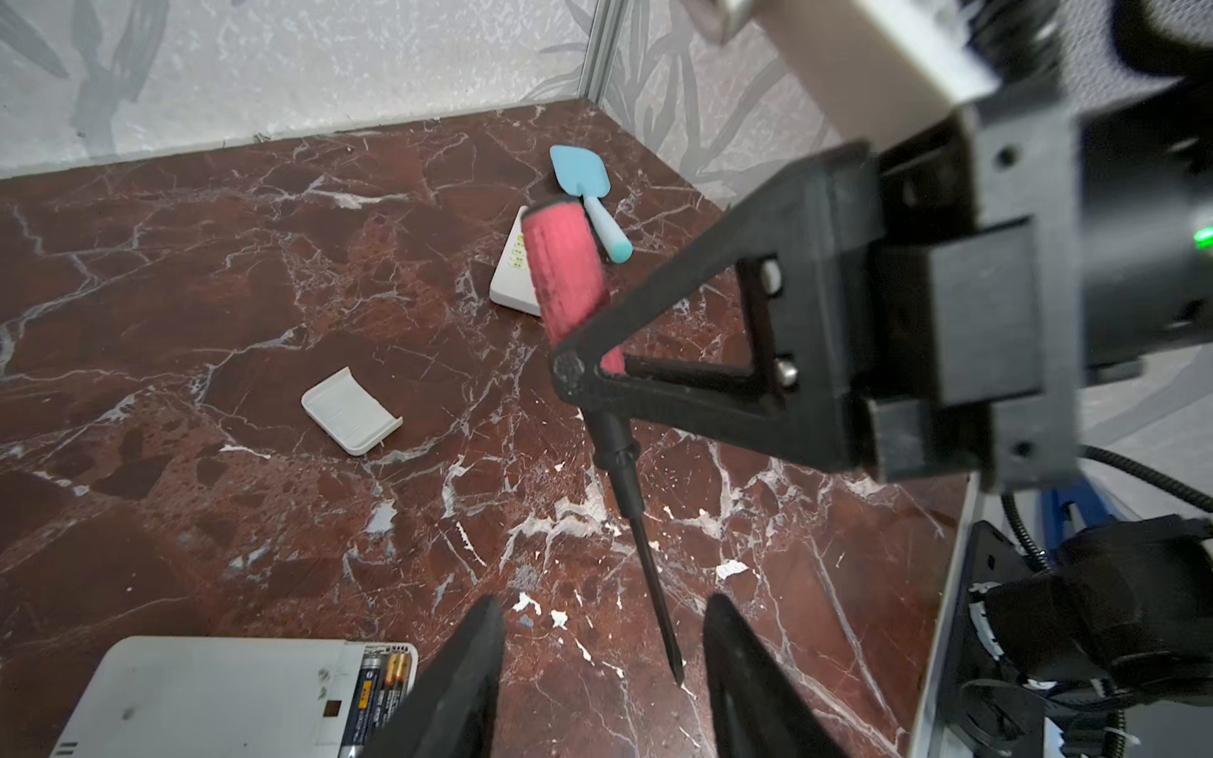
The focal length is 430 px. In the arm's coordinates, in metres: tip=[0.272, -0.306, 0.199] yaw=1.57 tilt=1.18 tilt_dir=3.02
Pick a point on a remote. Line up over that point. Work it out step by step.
Remote: pixel (215, 702)
Spot straight below the gripper: (500, 702)
Offset right in the picture ≈ -0.130 m
Offset up in the picture ≈ -0.003 m
Picture right, in the arm's axes = (cos(yaw), sin(yaw)) = (cos(1.57), sin(1.57)) = (0.001, 1.000)
Picture up, in the arm's axes = (-sin(yaw), cos(yaw)) = (-1.000, 0.001)
Move = offset right · picture right + offset up · picture up = -0.130 · (0.001, 1.000) + (-0.003) · (-1.000, 0.001) = (0.003, -0.130) m
Target = tip + move = (0.272, -0.306) + (0.003, -0.130) = (0.275, -0.436) m
Distance to move = √(0.003² + (-0.130)²) = 0.130 m
Lined up before moving (within 0.02 m)? 0.130 ≥ 0.02, so no
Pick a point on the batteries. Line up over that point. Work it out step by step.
Batteries: pixel (380, 681)
Spot straight below the gripper: (500, 702)
Offset right in the picture ≈ -0.062 m
Offset up in the picture ≈ 0.006 m
Picture right, in the arm's axes = (cos(yaw), sin(yaw)) = (cos(1.57), sin(1.57)) = (0.001, 1.000)
Picture up, in the arm's axes = (-sin(yaw), cos(yaw)) = (-1.000, 0.001)
Move = offset right · picture right + offset up · picture up = -0.062 · (0.001, 1.000) + 0.006 · (-1.000, 0.001) = (-0.006, -0.062) m
Target = tip + move = (0.272, -0.306) + (-0.006, -0.062) = (0.266, -0.368) m
Distance to move = √((-0.006)² + (-0.062)²) = 0.062 m
Lined up before moving (within 0.02 m)? 0.062 ≥ 0.02, so no
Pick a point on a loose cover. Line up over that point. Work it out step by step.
Loose cover: pixel (352, 412)
Spot straight below the gripper: (500, 702)
Offset right in the picture ≈ -0.123 m
Offset up in the picture ≈ 0.148 m
Picture right, in the arm's axes = (cos(yaw), sin(yaw)) = (cos(1.57), sin(1.57)) = (0.001, 1.000)
Picture up, in the arm's axes = (-sin(yaw), cos(yaw)) = (-1.000, 0.001)
Move = offset right · picture right + offset up · picture up = -0.123 · (0.001, 1.000) + 0.148 · (-1.000, 0.001) = (-0.148, -0.123) m
Target = tip + move = (0.272, -0.306) + (-0.148, -0.123) = (0.124, -0.429) m
Distance to move = √((-0.148)² + (-0.123)²) = 0.192 m
Lined up before moving (within 0.02 m)? 0.192 ≥ 0.02, so no
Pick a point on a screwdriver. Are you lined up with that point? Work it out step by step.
Screwdriver: pixel (567, 276)
Spot straight below the gripper: (500, 702)
Offset right in the picture ≈ -0.017 m (measured in the arm's xy plane; from this camera angle, the point appears right of the landing spot)
Offset up in the picture ≈ 0.078 m
Picture right, in the arm's axes = (cos(yaw), sin(yaw)) = (cos(1.57), sin(1.57)) = (0.001, 1.000)
Picture up, in the arm's axes = (-sin(yaw), cos(yaw)) = (-1.000, 0.001)
Move = offset right · picture right + offset up · picture up = -0.017 · (0.001, 1.000) + 0.078 · (-1.000, 0.001) = (-0.078, -0.017) m
Target = tip + move = (0.272, -0.306) + (-0.078, -0.017) = (0.194, -0.323) m
Distance to move = √((-0.078)² + (-0.017)²) = 0.080 m
Lined up (within 0.02 m)? 0.080 ≥ 0.02, so no
